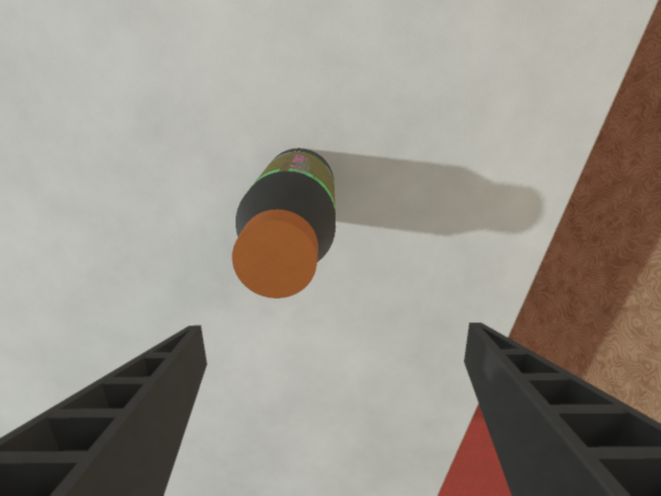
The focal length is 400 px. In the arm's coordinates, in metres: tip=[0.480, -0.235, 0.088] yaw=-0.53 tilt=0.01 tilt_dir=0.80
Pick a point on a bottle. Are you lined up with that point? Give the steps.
Bottle: at (284, 227)
Going straight down, the gripper lands at: (333, 233)
Error right in the picture: about -0.017 m
Error up in the picture: about 0.015 m
Picture right, in the arm's axes = (cos(yaw), sin(yaw)) = (cos(-0.53), sin(-0.53)) = (0.863, -0.506)
Picture up, in the arm's axes = (-sin(yaw), cos(yaw)) = (0.506, 0.863)
Move = error right * picture right + error up * picture up = -0.017 * (0.863, -0.506) + 0.015 * (0.506, 0.863) = (-0.007, 0.022) m
Goal = tip + move = (0.480, -0.235) + (-0.007, 0.022) = (0.473, -0.213) m
Length of the move = sqrt((-0.007)^2 + 0.022^2) = 0.023 m
Lined up (within 0.02 m)? 0.023 >= 0.02, so no
